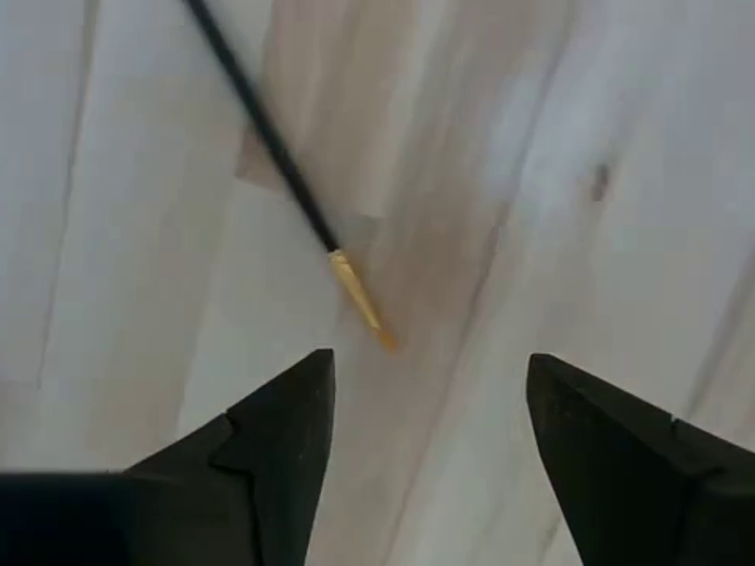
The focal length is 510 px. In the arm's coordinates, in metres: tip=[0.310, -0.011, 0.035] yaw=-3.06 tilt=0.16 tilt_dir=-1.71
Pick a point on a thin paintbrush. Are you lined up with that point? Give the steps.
Thin paintbrush: pixel (265, 126)
Where the gripper would land: (415, 317)
Error right in the picture ≈ -0.043 m
Error up in the picture ≈ 0.055 m
Picture right, in the arm's axes = (cos(yaw), sin(yaw)) = (cos(-3.06), sin(-3.06)) = (-0.997, -0.082)
Picture up, in the arm's axes = (-sin(yaw), cos(yaw)) = (0.082, -0.997)
Move = error right × picture right + error up × picture up = -0.043 × (-0.997, -0.082) + 0.055 × (0.082, -0.997) = (0.047, -0.051) m
Goal = tip + move = (0.310, -0.011) + (0.047, -0.051) = (0.357, -0.062) m
Length of the move = √(0.047² + (-0.051)²) = 0.069 m
Lined up (within 0.02 m)? 0.069 ≥ 0.02, so no
